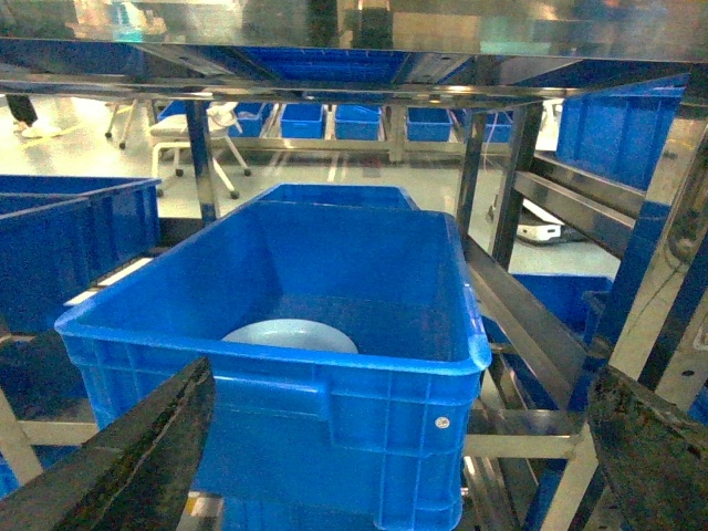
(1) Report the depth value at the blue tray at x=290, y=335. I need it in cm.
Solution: 62.5cm, roughly.
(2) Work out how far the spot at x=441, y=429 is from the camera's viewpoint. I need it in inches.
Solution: 12.0in, roughly.
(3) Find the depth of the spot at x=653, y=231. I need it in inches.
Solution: 15.0in.
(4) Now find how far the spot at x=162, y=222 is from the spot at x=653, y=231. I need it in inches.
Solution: I get 45.5in.
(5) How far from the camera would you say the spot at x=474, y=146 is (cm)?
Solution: Approximately 108.5cm.
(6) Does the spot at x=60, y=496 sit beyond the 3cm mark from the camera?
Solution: Yes.
